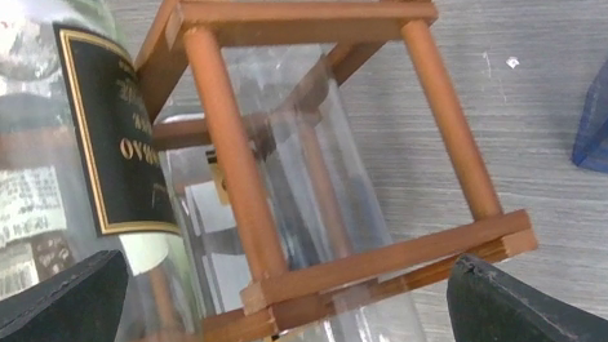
The TCP must translate sideways to align with the wine rack at (202,23), by 0.029 m left.
Ignoring sideways offset, the wine rack at (202,23) is ahead of the fingertips along the tool axis by 0.093 m.
From the fingertips, the distance to the bottle at (50,182) comes to 0.081 m.
